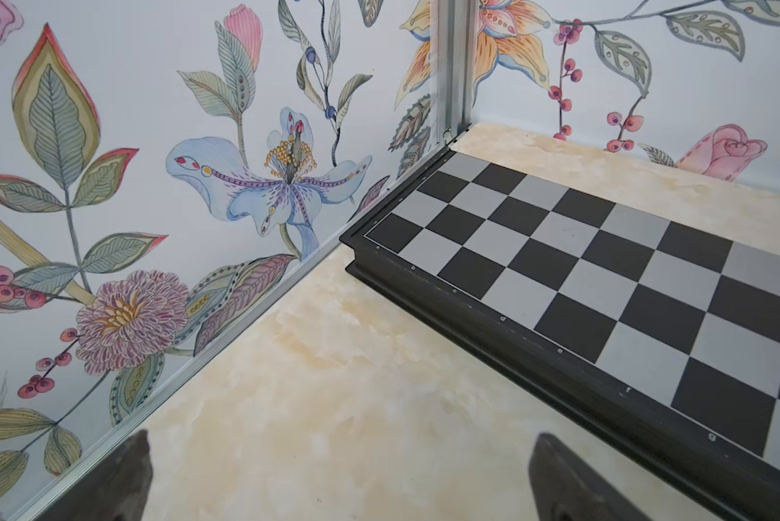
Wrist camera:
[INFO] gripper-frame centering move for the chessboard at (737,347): right 22 cm, down 6 cm
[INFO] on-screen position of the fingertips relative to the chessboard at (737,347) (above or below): below
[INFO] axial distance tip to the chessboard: 10 cm
